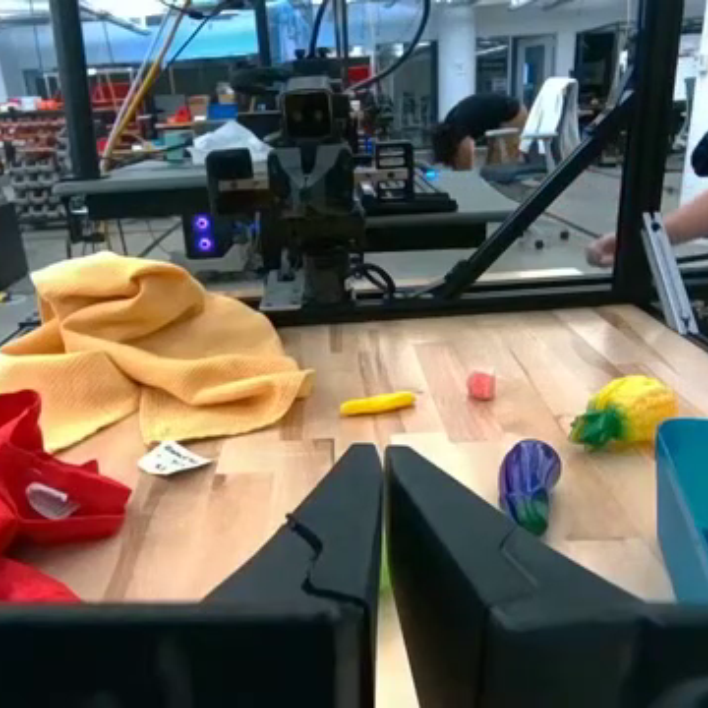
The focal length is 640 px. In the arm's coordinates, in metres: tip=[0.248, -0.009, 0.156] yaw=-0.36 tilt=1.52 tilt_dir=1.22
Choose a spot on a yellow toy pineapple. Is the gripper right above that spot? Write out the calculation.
Yellow toy pineapple: at (634, 404)
Spot straight below the gripper: below the image
Offset right in the image ~ 0.200 m
Offset up in the image ~ 0.311 m
Image right, in the arm's axes = (cos(yaw), sin(yaw)) = (cos(-0.36), sin(-0.36)) = (0.936, -0.352)
Image up, in the arm's axes = (-sin(yaw), cos(yaw)) = (0.352, 0.936)
Move = offset right * image right + offset up * image up = 0.200 * (0.936, -0.352) + 0.311 * (0.352, 0.936) = (0.297, 0.221) m
Target = tip + move = (0.248, -0.009) + (0.297, 0.221) = (0.545, 0.212) m
Distance to move = sqrt(0.297**2 + 0.221**2) = 0.370 m
Lined up (within 0.02 m)? 0.370 >= 0.02, so no
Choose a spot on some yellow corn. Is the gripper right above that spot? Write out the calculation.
Yellow corn: at (362, 406)
Spot straight below the gripper: below the image
Offset right in the image ~ 0.009 m
Offset up in the image ~ 0.388 m
Image right, in the arm's axes = (cos(yaw), sin(yaw)) = (cos(-0.36), sin(-0.36)) = (0.936, -0.352)
Image up, in the arm's axes = (-sin(yaw), cos(yaw)) = (0.352, 0.936)
Move = offset right * image right + offset up * image up = 0.009 * (0.936, -0.352) + 0.388 * (0.352, 0.936) = (0.145, 0.360) m
Target = tip + move = (0.248, -0.009) + (0.145, 0.360) = (0.393, 0.351) m
Distance to move = sqrt(0.145**2 + 0.360**2) = 0.388 m
Lined up (within 0.02 m)? 0.388 >= 0.02, so no
